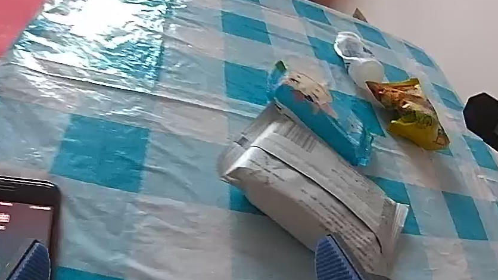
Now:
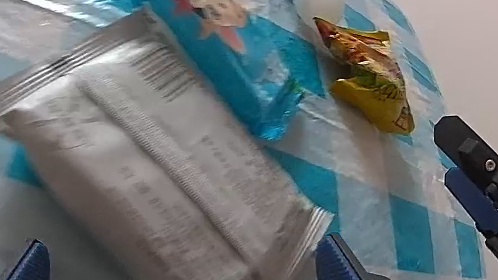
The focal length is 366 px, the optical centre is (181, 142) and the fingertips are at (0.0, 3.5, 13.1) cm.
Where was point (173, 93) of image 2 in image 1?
[310, 148]
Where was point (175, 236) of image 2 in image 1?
[335, 219]
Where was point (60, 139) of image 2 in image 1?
[268, 179]
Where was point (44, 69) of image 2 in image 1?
[236, 145]
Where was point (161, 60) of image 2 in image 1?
[297, 131]
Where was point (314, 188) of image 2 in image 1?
[393, 193]
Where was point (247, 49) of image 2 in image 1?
[338, 115]
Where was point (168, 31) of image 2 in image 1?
[290, 113]
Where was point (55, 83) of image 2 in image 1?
[248, 151]
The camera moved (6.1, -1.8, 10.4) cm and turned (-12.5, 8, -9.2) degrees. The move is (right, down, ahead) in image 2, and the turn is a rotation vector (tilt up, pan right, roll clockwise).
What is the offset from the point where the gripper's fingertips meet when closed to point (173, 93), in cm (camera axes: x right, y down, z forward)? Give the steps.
In image 1: (310, 148)
Lens distortion: too large to triangulate
Depth by eye ≈ 14.7 cm
Right of the camera = (x - centre x) × depth / focal length = (173 - 181) × 14.7 / 366 = -0.3 cm
Down from the camera = (y - centre y) × depth / focal length = (93 - 142) × 14.7 / 366 = -2.0 cm
Offset = (right, down, depth) - fingertips = (-0.3, -2.0, 14.7) - (0.0, 3.5, 13.1) = (-0.3, -5.5, 1.6) cm
Between the fingers? no
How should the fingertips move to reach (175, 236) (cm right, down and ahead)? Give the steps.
In image 1: (335, 219)
Lens distortion: too large to triangulate
Depth by eye ≈ 11.9 cm
Right of the camera = (x - centre x) × depth / focal length = (175 - 181) × 11.9 / 366 = -0.2 cm
Down from the camera = (y - centre y) × depth / focal length = (236 - 142) × 11.9 / 366 = 3.1 cm
Offset = (right, down, depth) - fingertips = (-0.2, 3.1, 11.9) - (0.0, 3.5, 13.1) = (-0.2, -0.4, -1.2) cm
Between the fingers? yes
